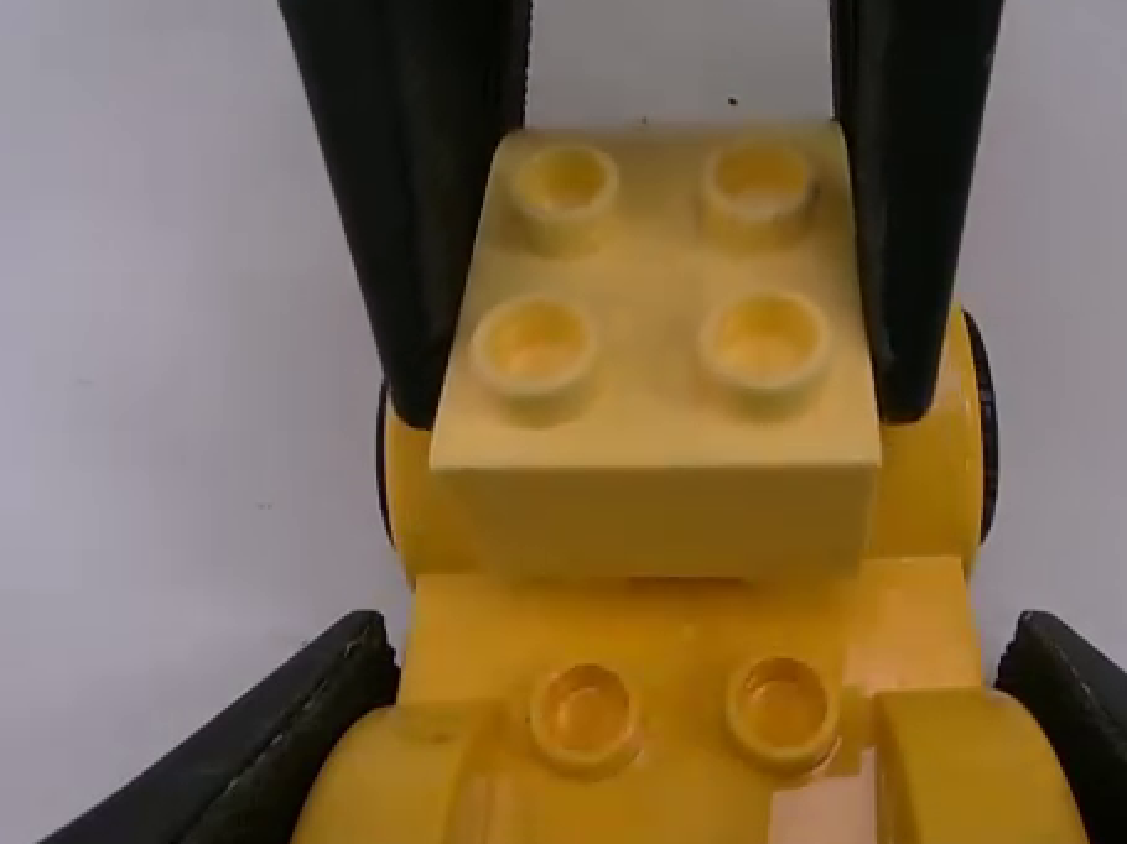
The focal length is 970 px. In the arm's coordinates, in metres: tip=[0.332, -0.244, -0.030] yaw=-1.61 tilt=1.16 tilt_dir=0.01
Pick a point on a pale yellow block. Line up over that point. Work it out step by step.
Pale yellow block: at (657, 506)
Where the gripper would land: (690, 671)
Error right in the image ≈ 0.001 m
Error up in the image ≈ 0.004 m
Image right, in the arm's axes = (cos(yaw), sin(yaw)) = (cos(-1.61), sin(-1.61)) = (-0.039, -0.999)
Image up, in the arm's axes = (-sin(yaw), cos(yaw)) = (0.999, -0.039)
Move = error right × image right + error up × image up = 0.001 × (-0.039, -0.999) + 0.004 × (0.999, -0.039) = (0.004, -0.001) m
Goal = tip + move = (0.332, -0.244) + (0.004, -0.001) = (0.336, -0.245) m
Distance to move = √(0.004² + (-0.001)²) = 0.004 m
Lined up already (within 0.02 m)? 0.004 < 0.02, so yes
